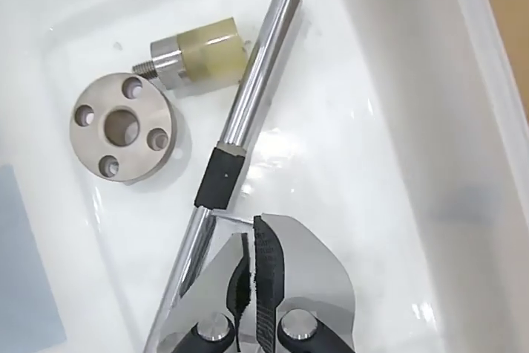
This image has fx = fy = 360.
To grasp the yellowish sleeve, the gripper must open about 3 cm.
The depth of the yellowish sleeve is 18 cm.
